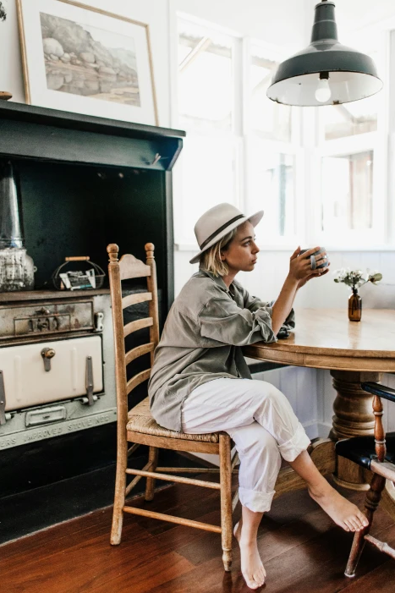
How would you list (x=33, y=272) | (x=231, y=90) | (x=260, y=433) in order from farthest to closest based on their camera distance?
(x=231, y=90) → (x=33, y=272) → (x=260, y=433)

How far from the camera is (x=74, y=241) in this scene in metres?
3.09

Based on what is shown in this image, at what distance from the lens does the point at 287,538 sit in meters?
2.16

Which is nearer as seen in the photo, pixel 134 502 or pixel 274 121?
pixel 134 502

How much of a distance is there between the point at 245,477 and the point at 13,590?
88 centimetres

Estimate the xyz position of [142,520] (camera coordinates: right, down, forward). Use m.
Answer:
(-0.24, 0.97, 2.31)

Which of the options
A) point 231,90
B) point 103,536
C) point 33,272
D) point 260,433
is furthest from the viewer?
point 231,90

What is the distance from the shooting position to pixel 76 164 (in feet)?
9.11

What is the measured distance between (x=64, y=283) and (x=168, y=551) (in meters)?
1.36

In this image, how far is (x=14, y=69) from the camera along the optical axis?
99.0 inches

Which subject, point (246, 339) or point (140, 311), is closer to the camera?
point (246, 339)

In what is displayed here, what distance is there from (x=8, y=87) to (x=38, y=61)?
20 cm

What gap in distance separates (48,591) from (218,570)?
0.59m

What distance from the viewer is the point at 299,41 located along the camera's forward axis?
383cm

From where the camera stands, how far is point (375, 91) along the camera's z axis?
2236 mm

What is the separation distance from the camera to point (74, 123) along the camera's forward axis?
2.42 m

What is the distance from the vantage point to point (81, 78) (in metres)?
2.69

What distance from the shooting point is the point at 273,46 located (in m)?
3.67

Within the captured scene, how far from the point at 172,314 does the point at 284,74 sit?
41.1 inches

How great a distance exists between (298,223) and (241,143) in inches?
30.2

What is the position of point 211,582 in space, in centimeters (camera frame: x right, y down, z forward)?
(5, 99, 185)

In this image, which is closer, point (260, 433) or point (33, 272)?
point (260, 433)

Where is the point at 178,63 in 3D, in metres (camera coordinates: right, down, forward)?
(-0.12, -1.46, 3.26)
